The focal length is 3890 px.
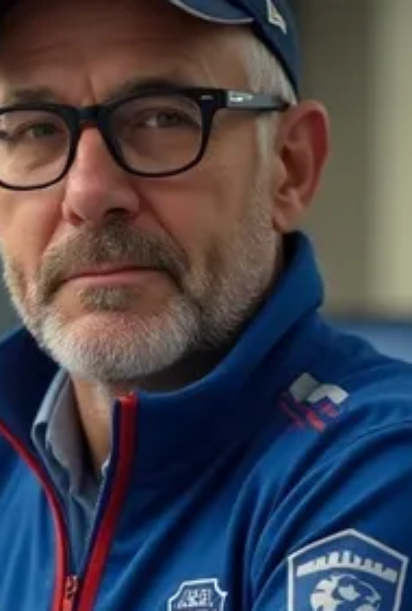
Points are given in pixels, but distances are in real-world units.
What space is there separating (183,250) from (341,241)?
317 inches

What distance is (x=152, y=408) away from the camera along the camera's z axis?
8.53 feet

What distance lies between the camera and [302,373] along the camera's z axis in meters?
2.65

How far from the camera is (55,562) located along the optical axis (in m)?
2.70

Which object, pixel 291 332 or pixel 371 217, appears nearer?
pixel 291 332

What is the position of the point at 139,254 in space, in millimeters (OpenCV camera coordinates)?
(-46, -36, 2736)

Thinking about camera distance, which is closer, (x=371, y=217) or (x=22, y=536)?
(x=22, y=536)

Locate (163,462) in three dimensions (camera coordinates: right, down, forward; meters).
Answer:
(-0.03, 0.11, 2.63)

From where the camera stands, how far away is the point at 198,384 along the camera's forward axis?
2598 millimetres

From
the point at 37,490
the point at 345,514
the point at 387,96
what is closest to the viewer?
the point at 345,514

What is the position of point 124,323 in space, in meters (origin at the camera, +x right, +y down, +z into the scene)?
(-0.06, 0.01, 2.74)

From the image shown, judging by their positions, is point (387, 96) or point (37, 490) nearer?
point (37, 490)

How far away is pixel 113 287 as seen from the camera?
2.73m

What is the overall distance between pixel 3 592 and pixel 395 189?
7918mm

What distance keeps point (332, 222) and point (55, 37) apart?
8088 millimetres

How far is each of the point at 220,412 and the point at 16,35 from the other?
1.11 ft

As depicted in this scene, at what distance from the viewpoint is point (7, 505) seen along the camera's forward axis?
9.41 ft

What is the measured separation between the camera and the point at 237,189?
2.78m

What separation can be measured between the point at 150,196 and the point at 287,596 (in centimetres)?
44

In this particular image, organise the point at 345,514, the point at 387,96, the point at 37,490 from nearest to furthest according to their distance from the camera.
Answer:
1. the point at 345,514
2. the point at 37,490
3. the point at 387,96

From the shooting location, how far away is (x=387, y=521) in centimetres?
237

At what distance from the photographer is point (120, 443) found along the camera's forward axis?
103 inches

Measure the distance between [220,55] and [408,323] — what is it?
5.44 m
